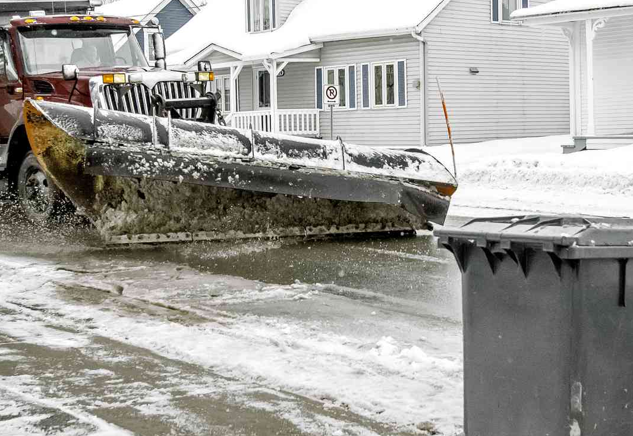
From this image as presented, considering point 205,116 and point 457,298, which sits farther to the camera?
point 205,116

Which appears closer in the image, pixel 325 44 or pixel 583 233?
pixel 583 233

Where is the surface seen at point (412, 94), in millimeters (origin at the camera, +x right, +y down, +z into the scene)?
(2803, -3586, 30374)

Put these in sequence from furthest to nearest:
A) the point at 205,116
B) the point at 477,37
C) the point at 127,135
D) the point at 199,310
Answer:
the point at 477,37 > the point at 205,116 > the point at 127,135 > the point at 199,310

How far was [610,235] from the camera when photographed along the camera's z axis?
3355 millimetres

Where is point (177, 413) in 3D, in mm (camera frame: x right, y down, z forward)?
(-664, 930, 4941)

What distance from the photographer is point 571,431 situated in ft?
11.1

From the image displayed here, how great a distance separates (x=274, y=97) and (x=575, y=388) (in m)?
28.6

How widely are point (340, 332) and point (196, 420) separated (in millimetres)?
1980

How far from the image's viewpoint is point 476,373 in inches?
145

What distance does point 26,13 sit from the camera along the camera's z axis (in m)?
15.1

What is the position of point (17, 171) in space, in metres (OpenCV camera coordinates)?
(-3.69, -0.58, 12.77)

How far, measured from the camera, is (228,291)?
26.8 feet

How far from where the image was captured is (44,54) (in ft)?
43.3

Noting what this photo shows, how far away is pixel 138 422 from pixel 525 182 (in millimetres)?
14858

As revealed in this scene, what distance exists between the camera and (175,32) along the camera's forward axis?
4464 cm

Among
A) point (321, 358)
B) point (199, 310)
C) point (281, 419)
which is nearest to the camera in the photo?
point (281, 419)

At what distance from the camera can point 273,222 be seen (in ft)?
37.4

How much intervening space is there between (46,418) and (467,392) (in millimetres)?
2145

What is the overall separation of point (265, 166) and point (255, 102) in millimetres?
25294

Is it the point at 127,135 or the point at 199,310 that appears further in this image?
the point at 127,135

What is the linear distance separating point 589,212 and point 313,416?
10.2 metres

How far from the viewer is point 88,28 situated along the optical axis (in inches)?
534
